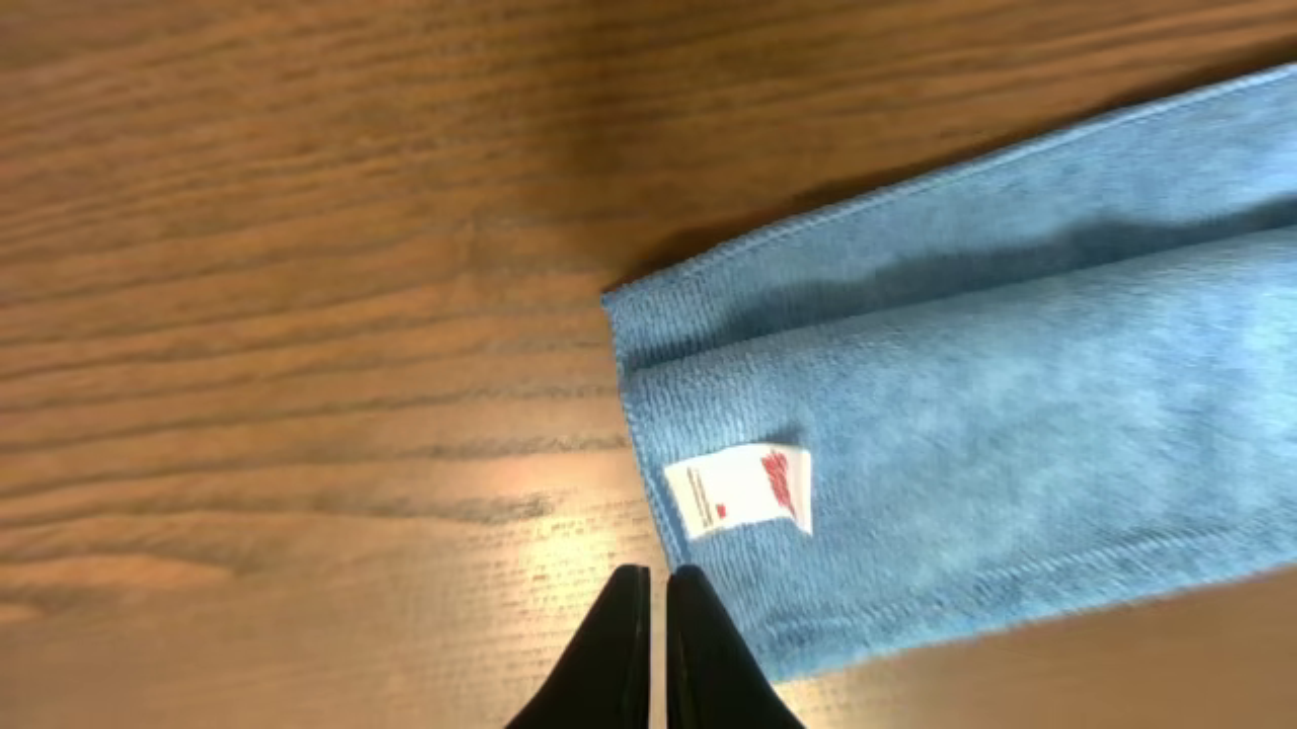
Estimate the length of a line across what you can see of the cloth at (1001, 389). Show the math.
Physical size ~ 12.2 cm
Endpoints: (942, 172), (1062, 612)
Apparent size = sqrt((1062 - 942)**2 + (612 - 172)**2) = 456 px
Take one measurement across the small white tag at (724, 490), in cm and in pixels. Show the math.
Physical size ~ 3.4 cm
Endpoints: (674, 492), (810, 487)
Apparent size = sqrt((810 - 674)**2 + (492 - 487)**2) = 136 px
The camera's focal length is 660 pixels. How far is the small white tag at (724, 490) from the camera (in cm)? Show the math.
Distance = focal length * physical size / apparent size = 660 * 3.4 / 136 = 16.5 cm
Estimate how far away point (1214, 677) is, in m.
0.192
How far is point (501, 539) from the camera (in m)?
0.188
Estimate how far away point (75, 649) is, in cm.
19.9
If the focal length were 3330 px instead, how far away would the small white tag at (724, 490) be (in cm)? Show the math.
Distance = focal length * physical size / apparent size = 3330 * 3.4 / 136 = 83.2 cm
